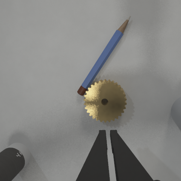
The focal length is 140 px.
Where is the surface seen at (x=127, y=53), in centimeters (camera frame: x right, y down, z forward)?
(5.0, -4.9, 18.4)

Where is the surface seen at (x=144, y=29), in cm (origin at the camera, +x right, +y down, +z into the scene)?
(6.9, -7.9, 17.6)

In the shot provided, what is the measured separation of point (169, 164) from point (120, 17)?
0.217 m

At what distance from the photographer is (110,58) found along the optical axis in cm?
18.9

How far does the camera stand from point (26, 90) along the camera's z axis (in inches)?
8.56

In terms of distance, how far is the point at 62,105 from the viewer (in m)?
0.211

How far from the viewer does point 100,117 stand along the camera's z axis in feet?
0.587

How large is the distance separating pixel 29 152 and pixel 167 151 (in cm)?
21.5

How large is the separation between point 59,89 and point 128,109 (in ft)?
0.342

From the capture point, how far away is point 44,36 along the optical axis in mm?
200

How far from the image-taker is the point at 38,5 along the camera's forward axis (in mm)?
195

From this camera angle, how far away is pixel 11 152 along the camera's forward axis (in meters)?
0.210

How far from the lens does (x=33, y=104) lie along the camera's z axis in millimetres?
219

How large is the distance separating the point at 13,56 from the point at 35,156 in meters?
0.165

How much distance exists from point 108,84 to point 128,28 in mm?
79

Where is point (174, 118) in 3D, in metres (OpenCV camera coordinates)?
(0.105, 0.035, 0.169)

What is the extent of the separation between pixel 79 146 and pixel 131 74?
13.5 cm

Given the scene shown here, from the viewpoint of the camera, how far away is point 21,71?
215 mm

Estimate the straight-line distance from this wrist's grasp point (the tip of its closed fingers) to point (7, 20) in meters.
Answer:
0.214
